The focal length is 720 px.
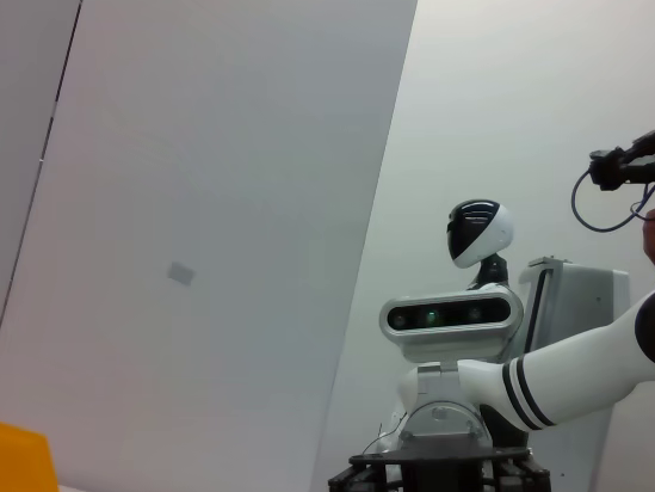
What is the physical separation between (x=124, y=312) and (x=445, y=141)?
1.92 meters

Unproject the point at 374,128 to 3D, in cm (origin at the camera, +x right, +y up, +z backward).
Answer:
(5.6, 14.2, -88.1)

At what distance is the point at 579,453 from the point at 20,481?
69.25 inches

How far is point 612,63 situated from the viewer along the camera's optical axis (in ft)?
8.53

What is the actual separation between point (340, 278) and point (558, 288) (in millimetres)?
1356

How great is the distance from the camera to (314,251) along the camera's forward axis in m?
0.87

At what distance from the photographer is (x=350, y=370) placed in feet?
8.36

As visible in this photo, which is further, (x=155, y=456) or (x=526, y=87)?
(x=526, y=87)

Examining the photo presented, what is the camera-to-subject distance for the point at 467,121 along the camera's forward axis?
2609 mm

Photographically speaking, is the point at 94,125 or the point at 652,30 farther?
the point at 652,30

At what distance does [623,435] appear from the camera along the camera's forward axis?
96.68 inches

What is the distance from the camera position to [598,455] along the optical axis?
2040 mm

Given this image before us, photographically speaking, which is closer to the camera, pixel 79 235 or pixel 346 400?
pixel 79 235

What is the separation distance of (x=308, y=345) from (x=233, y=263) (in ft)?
0.44

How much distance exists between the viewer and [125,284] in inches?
34.45

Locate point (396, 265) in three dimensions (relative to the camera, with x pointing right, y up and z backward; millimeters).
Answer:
(246, -70, -2586)

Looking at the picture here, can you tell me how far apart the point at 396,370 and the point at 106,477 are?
70.36 inches

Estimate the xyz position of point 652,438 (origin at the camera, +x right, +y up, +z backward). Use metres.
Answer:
(1.080, -0.644, -2.449)

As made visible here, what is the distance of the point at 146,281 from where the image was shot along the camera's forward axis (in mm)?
874

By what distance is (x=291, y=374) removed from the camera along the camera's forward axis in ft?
2.78

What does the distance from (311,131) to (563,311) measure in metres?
1.38
